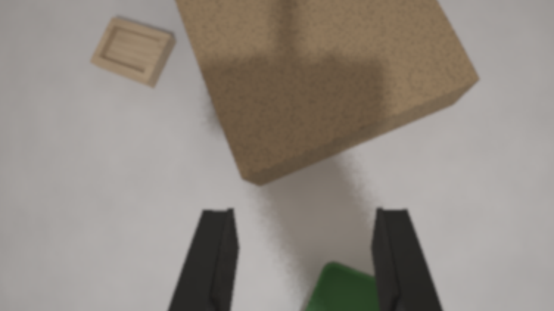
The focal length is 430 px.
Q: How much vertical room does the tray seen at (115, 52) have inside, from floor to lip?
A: 0.011 m
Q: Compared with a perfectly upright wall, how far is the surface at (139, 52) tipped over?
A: 90°
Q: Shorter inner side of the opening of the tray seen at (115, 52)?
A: 0.039 m
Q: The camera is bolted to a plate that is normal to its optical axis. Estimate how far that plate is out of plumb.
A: 79°
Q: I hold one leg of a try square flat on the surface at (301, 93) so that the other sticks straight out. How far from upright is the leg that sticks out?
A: 0°
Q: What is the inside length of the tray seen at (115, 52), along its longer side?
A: 0.064 m
